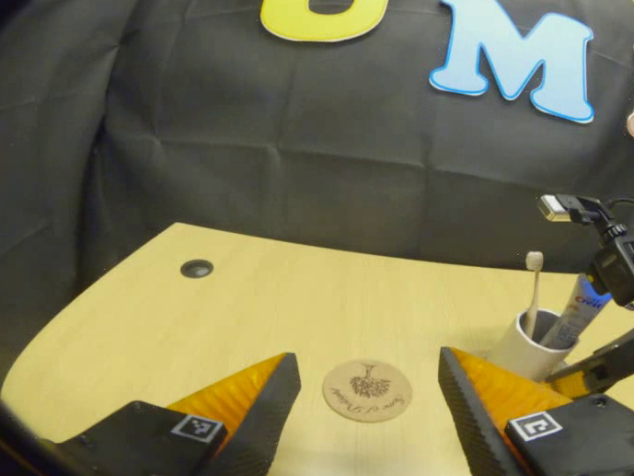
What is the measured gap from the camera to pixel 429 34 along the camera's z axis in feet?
1.568

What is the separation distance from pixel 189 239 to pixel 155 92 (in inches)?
19.07

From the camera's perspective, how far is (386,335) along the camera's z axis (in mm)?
383

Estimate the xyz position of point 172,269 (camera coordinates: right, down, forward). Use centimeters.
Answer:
(-27.1, 6.8, 50.1)

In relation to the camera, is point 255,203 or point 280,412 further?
point 255,203

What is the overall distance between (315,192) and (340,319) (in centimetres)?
36.9

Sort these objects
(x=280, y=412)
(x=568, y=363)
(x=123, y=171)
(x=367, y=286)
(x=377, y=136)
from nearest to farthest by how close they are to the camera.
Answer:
(x=280, y=412), (x=568, y=363), (x=367, y=286), (x=377, y=136), (x=123, y=171)

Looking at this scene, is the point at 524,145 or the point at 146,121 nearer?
the point at 524,145

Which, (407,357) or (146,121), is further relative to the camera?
(146,121)

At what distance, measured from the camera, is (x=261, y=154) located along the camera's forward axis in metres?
0.666

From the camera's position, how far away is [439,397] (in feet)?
0.881

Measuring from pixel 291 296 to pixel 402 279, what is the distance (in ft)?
0.694

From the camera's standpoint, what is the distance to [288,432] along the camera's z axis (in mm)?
238

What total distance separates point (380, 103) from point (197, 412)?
0.659 metres

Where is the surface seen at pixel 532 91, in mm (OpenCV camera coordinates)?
(488, -390, 468)

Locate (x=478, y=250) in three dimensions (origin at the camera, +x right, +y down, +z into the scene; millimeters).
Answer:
(398, 41, 655)

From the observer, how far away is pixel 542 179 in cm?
54.1

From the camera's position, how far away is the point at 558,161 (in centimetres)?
51.0

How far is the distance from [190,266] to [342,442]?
0.421 meters

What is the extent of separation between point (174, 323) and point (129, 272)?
18.6cm

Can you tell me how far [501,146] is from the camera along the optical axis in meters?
0.548

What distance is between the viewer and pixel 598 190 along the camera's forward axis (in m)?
0.497

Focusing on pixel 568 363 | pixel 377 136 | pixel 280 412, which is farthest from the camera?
pixel 377 136
